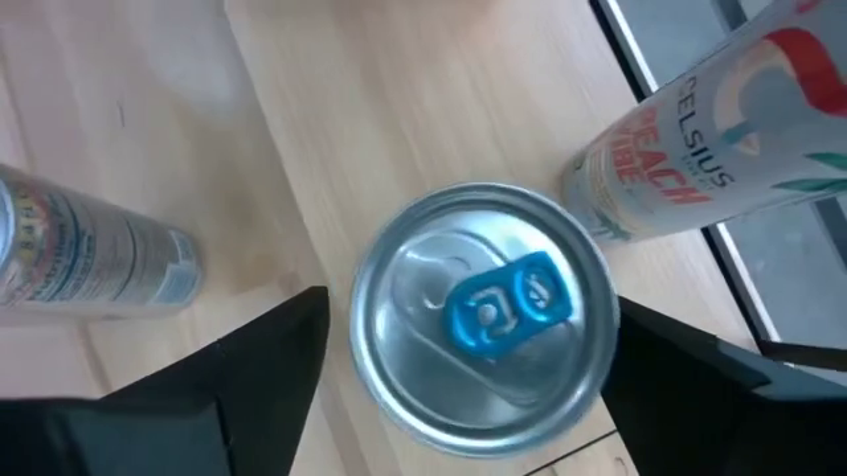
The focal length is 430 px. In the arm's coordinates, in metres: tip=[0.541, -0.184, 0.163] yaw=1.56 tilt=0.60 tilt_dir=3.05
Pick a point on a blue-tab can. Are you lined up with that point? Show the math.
Blue-tab can: at (483, 311)
Going straight down, the gripper lands at: (462, 306)
Offset right in the image ~ 0.000 m
Offset up in the image ~ -0.002 m
Image right, in the arm's axes = (cos(yaw), sin(yaw)) = (cos(1.56), sin(1.56)) = (0.011, 1.000)
Image up, in the arm's axes = (-sin(yaw), cos(yaw)) = (-1.000, 0.011)
Move = offset right * image right + offset up * image up = 0.000 * (0.011, 1.000) + (-0.002) * (-1.000, 0.011) = (0.002, 0.000) m
Goal = tip + move = (0.541, -0.184) + (0.002, 0.000) = (0.543, -0.184) m
Distance to move = sqrt(0.002**2 + 0.000**2) = 0.002 m
Lined up (within 0.02 m)? 0.002 < 0.02, so yes
